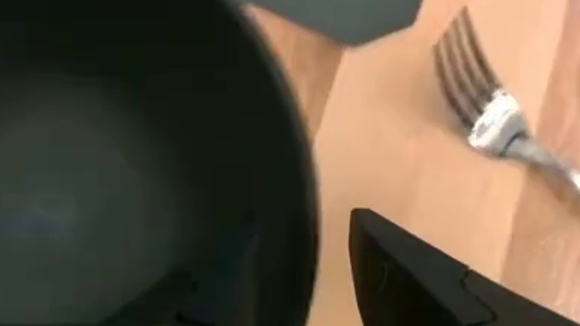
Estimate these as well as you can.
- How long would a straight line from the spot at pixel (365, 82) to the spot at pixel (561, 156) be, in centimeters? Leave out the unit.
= 9.3
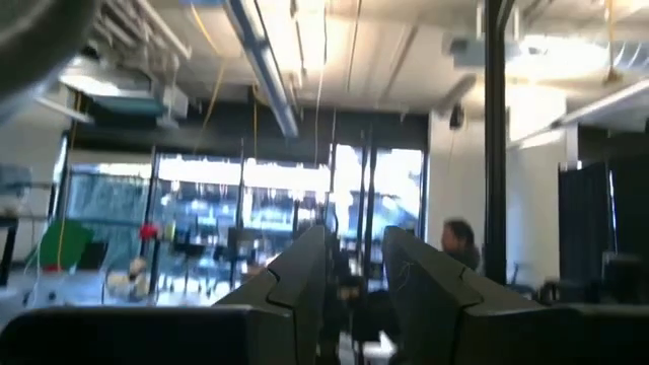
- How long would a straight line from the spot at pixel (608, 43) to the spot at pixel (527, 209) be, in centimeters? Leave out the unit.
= 166.3
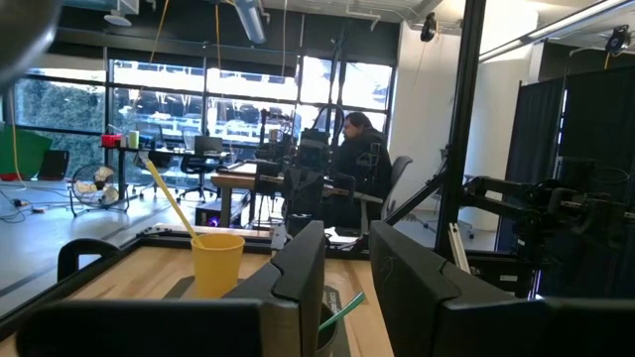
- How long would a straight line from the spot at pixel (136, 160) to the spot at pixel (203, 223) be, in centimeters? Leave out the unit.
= 224.6
